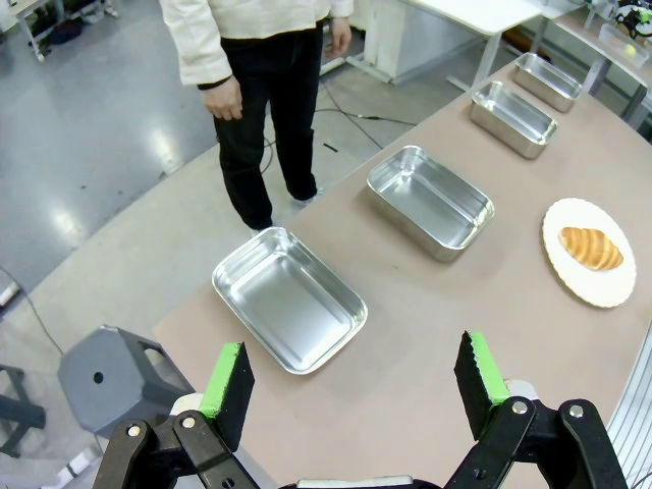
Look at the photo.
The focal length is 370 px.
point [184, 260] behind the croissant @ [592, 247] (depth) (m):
1.04
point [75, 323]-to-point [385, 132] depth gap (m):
0.52
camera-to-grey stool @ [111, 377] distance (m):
0.85
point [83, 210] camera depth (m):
1.69
